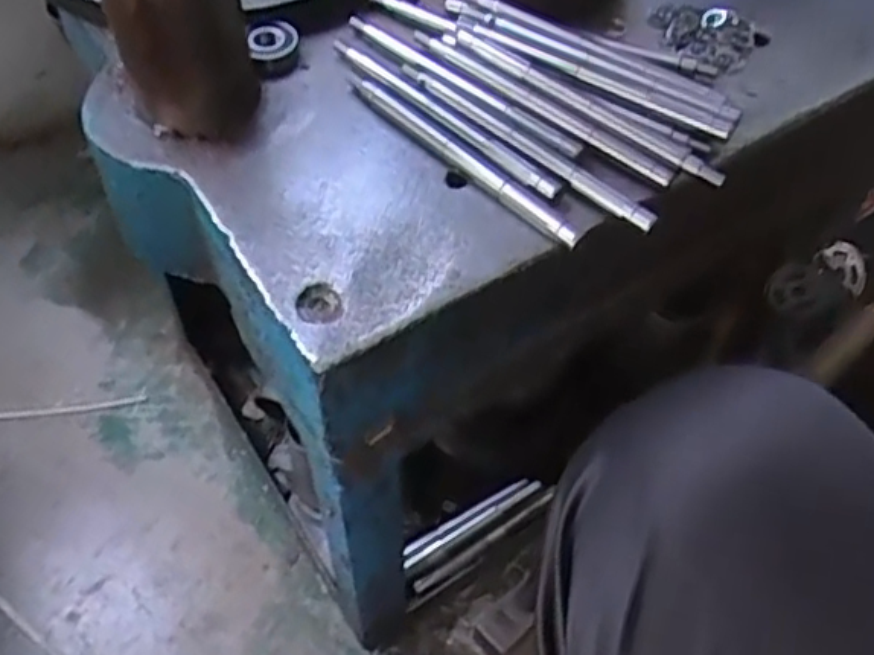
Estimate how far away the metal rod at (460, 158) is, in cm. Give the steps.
Edges: (352, 78), (575, 241)
Physical size ≈ 14.2 cm
Apparent size = √((575 - 352)² + (241 - 78)²) = 276 px
Focal length ≈ 850 px
Distance = focal length · physical size / apparent size = 850 · 14.2 / 276 = 43.7 cm
